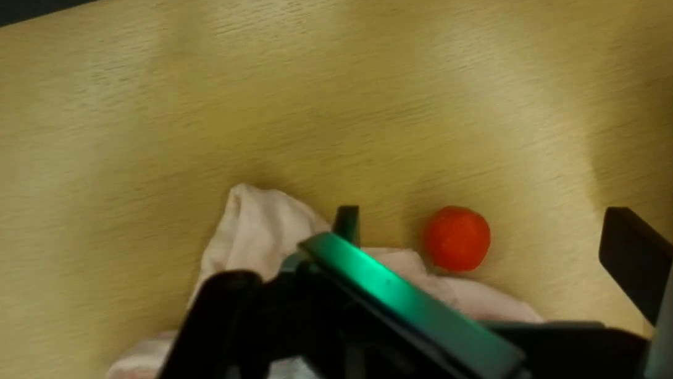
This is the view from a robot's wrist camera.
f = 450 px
Guess how far the red ball is from the lens. Give it in mm.
Roughly 310 millimetres
How far should the jaws open to grab the red ball? Give it in mm.
Roughly 46 millimetres
